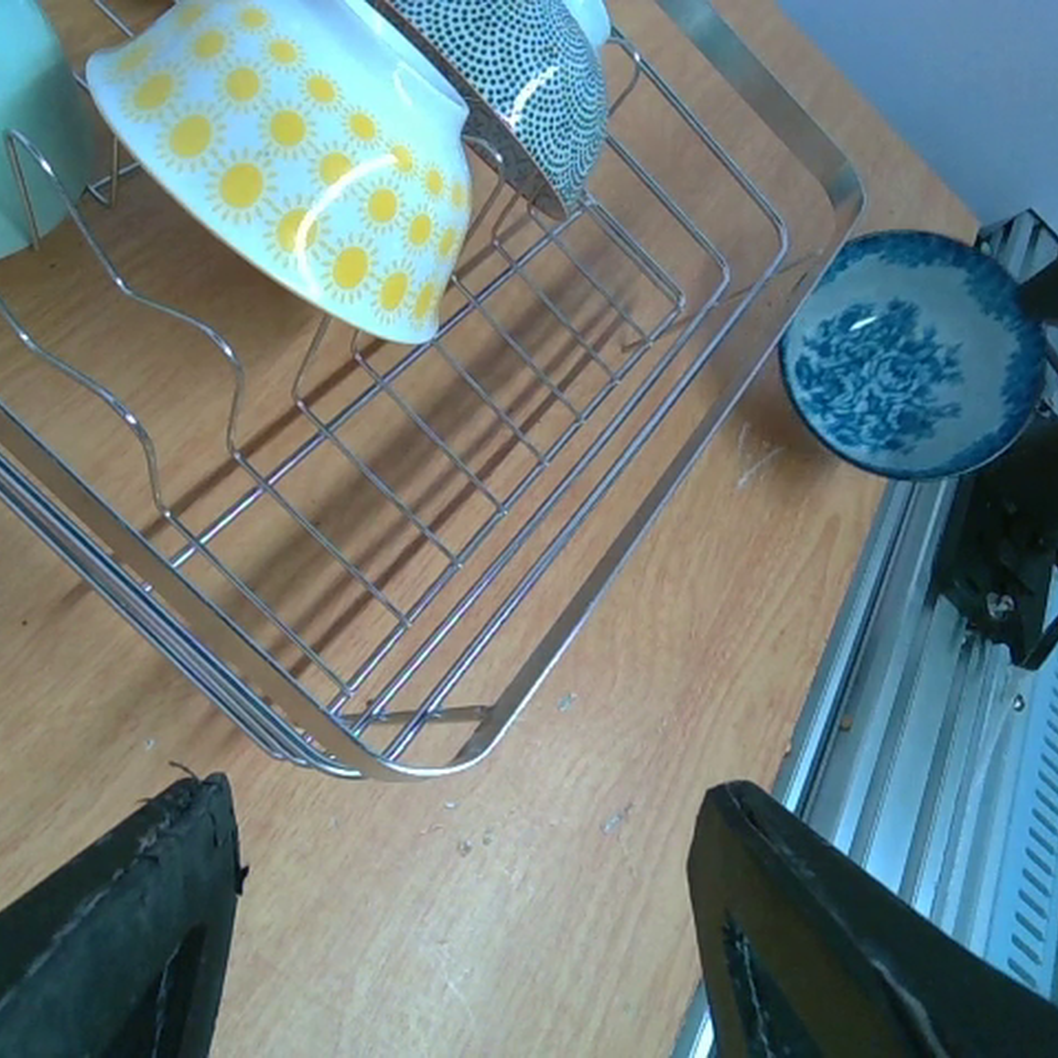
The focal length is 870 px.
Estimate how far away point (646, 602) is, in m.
0.358
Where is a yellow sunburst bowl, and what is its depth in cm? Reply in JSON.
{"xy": [292, 120], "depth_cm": 21.0}
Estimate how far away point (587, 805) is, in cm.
31.1
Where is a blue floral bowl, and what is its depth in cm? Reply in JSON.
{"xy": [913, 351], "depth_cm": 41.7}
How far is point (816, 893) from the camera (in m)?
0.067
